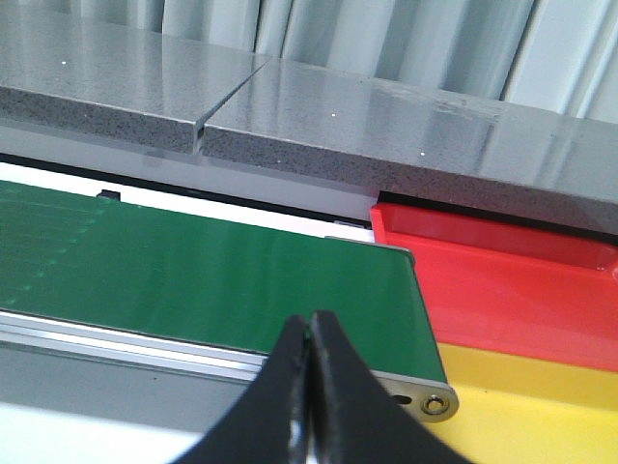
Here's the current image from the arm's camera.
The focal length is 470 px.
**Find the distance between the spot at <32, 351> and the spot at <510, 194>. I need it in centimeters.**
Approximately 47.2 centimeters.

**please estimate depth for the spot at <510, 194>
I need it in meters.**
Approximately 0.530 meters.

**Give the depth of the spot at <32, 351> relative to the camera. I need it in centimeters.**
Approximately 26.4 centimeters.

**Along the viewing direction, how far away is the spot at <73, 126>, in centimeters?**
Approximately 53.7 centimeters.

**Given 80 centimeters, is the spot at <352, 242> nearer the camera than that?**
Yes.

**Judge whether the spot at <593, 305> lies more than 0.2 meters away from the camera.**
Yes.

